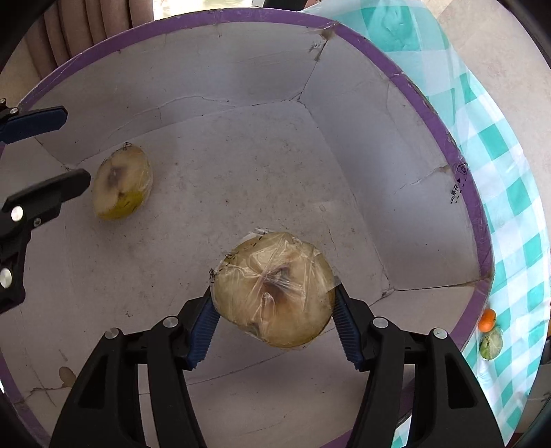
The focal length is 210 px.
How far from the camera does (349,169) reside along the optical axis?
20.0 centimetres

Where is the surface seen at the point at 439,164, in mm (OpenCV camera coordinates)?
(119, -47, 117)

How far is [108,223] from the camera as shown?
0.480 feet

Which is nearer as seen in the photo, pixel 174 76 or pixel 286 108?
pixel 174 76

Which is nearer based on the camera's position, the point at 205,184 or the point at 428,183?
the point at 428,183

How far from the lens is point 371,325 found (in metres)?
0.07

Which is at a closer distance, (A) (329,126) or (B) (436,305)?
(B) (436,305)

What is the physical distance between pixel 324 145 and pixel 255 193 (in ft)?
0.31

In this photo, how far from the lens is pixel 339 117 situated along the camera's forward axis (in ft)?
0.60

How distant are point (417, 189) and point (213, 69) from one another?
202 millimetres

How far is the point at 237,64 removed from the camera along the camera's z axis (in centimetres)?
14.7

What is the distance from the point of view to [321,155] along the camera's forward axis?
20.8 centimetres

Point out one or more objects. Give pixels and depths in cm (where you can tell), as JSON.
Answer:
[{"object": "wrapped green fruit", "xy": [491, 342]}, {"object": "teal checked cloth", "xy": [516, 206]}, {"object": "box", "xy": [447, 138], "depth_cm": 10.4}]

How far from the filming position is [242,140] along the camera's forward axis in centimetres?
19.3

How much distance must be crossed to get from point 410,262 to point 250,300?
0.15 metres

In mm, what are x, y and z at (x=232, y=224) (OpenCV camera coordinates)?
(-37, -3, 172)

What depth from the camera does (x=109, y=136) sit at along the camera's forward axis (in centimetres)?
15.0

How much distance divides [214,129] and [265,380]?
22.3 cm
